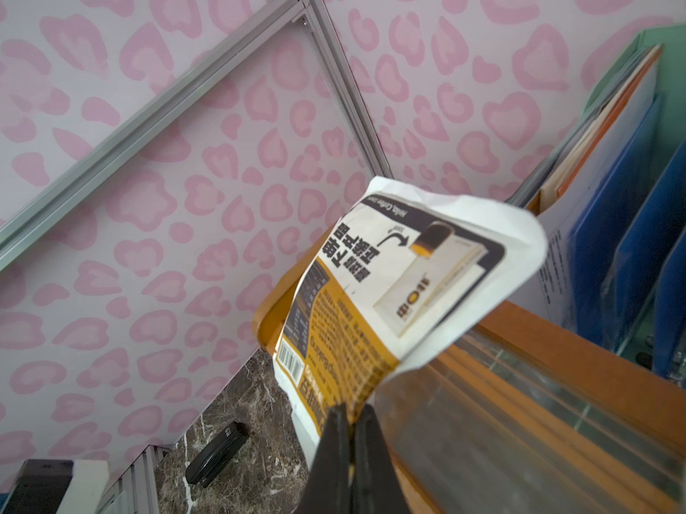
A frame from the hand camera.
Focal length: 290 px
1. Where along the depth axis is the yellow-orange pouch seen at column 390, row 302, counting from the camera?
That's 9.5 cm.
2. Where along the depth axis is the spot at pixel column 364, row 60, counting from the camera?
That's 47.5 cm.
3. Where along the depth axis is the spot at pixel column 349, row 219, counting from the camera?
That's 13.2 cm.
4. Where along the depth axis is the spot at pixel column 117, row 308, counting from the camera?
That's 47.6 cm.
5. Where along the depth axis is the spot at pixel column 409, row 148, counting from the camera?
That's 55.5 cm.
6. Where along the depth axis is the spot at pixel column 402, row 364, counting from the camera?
That's 8.4 cm.
